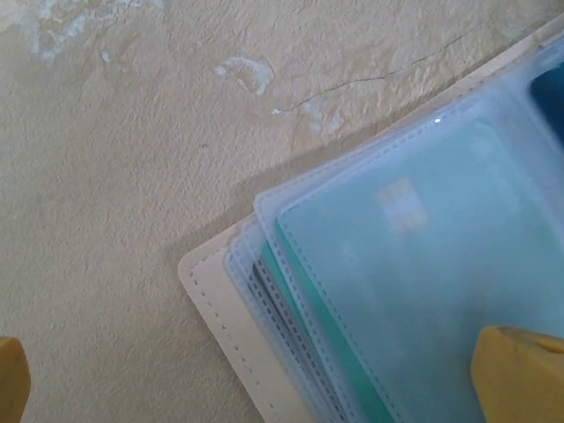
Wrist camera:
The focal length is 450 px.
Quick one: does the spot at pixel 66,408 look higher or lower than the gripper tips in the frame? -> Lower.
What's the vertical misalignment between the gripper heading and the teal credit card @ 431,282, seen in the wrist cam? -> 0.4 in up.
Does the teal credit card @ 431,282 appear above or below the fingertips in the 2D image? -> Above.
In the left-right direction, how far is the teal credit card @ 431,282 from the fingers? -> 1.6 in to the right.
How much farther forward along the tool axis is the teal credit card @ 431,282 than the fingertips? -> 0.4 in.
